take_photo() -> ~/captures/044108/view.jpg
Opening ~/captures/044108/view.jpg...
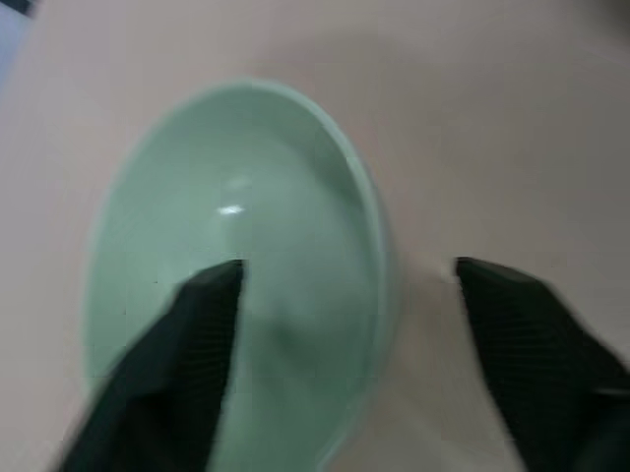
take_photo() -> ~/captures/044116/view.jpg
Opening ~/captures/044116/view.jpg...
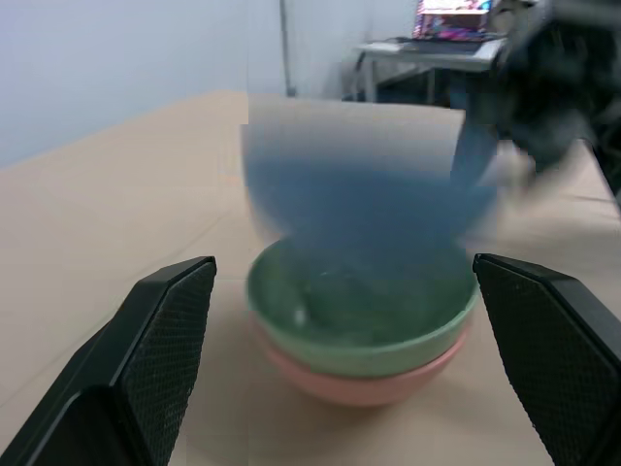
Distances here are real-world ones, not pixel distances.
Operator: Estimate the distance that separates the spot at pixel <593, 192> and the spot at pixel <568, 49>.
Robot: roughly 30.6 cm
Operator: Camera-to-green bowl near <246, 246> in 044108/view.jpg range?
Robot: 16.3 cm.
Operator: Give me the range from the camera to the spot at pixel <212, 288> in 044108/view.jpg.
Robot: Close to 8.2 cm.
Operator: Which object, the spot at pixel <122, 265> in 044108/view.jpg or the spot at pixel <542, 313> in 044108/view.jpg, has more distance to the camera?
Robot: Looks like the spot at pixel <122, 265> in 044108/view.jpg.
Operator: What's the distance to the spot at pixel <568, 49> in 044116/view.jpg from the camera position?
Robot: 17.3 cm.
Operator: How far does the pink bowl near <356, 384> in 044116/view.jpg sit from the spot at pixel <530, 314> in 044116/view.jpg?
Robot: Looks like 11.2 cm.
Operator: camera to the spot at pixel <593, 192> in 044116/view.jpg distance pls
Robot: I'd say 41.1 cm.
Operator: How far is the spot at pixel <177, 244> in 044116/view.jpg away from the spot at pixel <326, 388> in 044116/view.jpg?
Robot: Straight line: 23.9 cm.
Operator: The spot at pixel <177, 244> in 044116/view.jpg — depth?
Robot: I'd estimate 36.6 cm.
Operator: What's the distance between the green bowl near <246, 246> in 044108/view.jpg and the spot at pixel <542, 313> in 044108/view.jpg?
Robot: About 11.6 cm apart.
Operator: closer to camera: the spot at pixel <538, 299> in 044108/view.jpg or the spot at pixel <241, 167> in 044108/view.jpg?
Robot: The spot at pixel <538, 299> in 044108/view.jpg, by the look of it.
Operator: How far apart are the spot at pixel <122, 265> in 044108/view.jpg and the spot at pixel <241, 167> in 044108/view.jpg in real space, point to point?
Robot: Around 6.8 cm, point to point.
